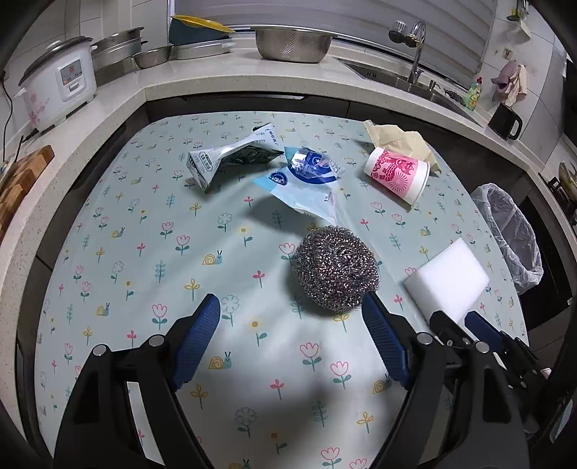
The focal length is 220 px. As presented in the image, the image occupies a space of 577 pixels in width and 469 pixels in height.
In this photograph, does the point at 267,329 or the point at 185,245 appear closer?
the point at 267,329

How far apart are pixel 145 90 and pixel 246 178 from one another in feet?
1.307

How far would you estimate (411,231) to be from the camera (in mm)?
247

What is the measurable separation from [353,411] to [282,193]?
20.1 centimetres

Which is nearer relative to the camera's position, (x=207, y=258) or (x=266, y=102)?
(x=207, y=258)

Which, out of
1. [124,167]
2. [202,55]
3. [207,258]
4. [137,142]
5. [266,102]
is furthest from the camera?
[202,55]

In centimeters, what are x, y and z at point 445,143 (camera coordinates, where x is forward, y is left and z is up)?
(53.0, -49.5, 28.7)

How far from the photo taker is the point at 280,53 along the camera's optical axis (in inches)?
19.11

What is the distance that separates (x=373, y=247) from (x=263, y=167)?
175 mm

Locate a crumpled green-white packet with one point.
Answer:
(231,158)

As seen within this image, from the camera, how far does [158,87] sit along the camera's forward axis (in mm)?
363

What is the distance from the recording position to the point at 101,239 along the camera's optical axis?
201 millimetres

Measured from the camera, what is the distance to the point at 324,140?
351mm

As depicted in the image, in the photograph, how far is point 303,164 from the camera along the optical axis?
21.1 cm

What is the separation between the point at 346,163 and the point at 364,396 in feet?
0.974

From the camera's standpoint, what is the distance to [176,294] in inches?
7.01

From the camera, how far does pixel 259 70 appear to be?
1.359 ft

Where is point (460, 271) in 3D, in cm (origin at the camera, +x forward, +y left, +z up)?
(18.0, -18.0, -3.9)
